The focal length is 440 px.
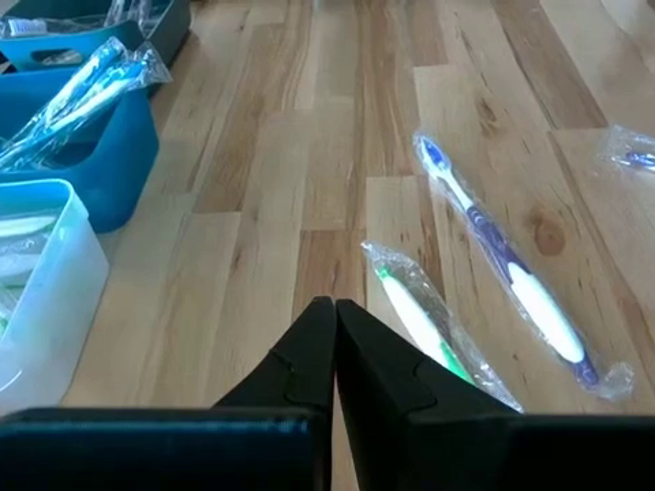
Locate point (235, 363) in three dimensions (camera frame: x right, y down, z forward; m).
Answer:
(-0.053, 0.067, 0.247)

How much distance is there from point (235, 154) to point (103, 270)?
5.62 inches

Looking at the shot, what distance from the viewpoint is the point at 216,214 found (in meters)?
0.32

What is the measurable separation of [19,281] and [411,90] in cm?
34.0

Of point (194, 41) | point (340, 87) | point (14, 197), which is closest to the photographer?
point (14, 197)

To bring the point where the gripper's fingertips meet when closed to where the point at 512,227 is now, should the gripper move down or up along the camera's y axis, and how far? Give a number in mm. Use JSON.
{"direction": "up", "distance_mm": 32}

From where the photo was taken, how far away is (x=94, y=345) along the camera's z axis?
260 mm

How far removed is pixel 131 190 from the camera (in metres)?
0.32

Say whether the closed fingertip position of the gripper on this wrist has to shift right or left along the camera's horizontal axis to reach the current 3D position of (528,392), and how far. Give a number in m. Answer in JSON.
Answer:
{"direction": "right", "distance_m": 0.098}

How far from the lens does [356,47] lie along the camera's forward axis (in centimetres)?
46.3

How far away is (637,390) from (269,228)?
0.23 meters

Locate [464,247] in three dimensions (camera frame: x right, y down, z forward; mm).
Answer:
(86, 1, 287)

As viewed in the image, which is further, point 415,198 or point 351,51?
point 351,51

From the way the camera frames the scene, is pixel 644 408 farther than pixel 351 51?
No

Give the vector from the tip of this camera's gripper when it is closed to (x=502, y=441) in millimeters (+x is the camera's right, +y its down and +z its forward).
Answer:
(13, -4, -72)

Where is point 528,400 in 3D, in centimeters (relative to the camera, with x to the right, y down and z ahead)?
(9.8, 7.6, 22.4)

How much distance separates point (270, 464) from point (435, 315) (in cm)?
22.7

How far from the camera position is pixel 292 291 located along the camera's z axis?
0.28m

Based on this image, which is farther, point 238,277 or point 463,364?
point 238,277

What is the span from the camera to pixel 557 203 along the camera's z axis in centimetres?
30.4

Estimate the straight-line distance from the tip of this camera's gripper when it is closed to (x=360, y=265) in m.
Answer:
0.18

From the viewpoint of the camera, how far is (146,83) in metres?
0.31

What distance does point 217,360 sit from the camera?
24.9cm

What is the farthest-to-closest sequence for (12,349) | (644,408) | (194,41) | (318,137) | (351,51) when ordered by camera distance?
(194,41), (351,51), (318,137), (644,408), (12,349)

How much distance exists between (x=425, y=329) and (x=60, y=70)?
0.35 metres

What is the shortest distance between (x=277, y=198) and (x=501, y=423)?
11.82 inches

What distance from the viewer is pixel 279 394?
0.06 metres
